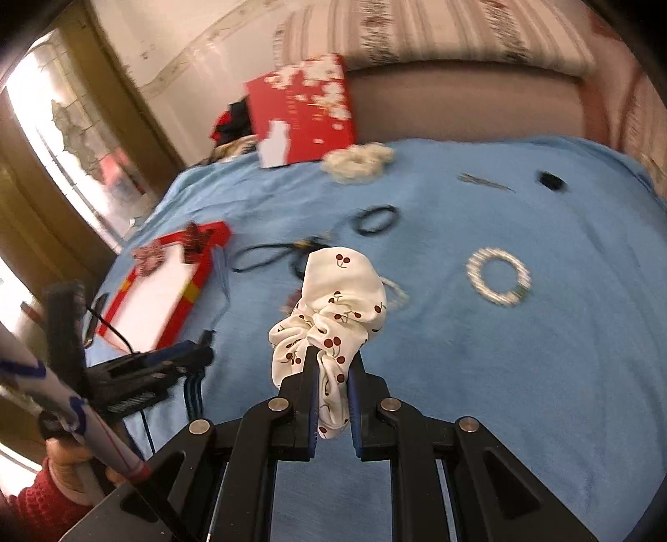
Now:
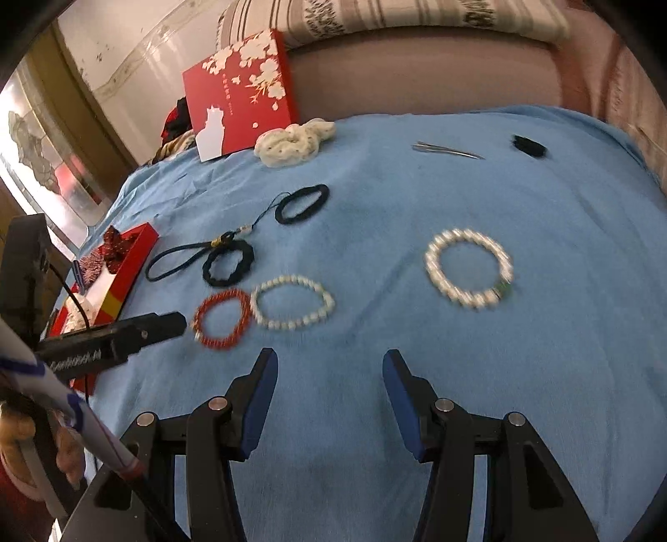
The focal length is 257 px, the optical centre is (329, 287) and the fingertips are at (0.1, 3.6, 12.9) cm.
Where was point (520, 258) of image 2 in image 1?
[536, 273]
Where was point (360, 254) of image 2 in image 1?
[422, 262]
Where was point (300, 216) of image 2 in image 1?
[374, 229]
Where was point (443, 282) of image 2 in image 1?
[479, 286]
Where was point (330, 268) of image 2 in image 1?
[400, 271]
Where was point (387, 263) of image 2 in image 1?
[441, 270]
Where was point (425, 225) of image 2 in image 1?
[468, 244]
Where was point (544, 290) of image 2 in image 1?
[552, 297]
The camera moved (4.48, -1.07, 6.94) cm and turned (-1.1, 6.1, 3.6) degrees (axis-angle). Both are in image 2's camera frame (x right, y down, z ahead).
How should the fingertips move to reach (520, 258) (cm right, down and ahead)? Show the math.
Match in image 1: (536, 273)
Lens distortion: too large to triangulate
Estimated depth ≈ 15.1 cm
Right of the camera ≈ 14.2 cm
Down from the camera ≈ -2.1 cm
Offset = (right, down, depth) − fingertips = (14.2, -2.1, 15.1) − (0.1, 3.6, 12.9) = (14.1, -5.7, 2.2) cm
Between the fingers? no
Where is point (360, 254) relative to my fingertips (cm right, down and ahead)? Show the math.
Match in image 1: (422, 262)
Lens distortion: too large to triangulate
Estimated depth ≈ 19.6 cm
Right of the camera = (x − centre x) × depth / focal length = (360 − 329) × 19.6 / 257 = 2.4 cm
Down from the camera = (y − centre y) × depth / focal length = (254 − 287) × 19.6 / 257 = -2.5 cm
Offset = (right, down, depth) − fingertips = (2.4, -2.5, 19.6) − (0.1, 3.6, 12.9) = (2.3, -6.1, 6.7) cm
Between the fingers? no
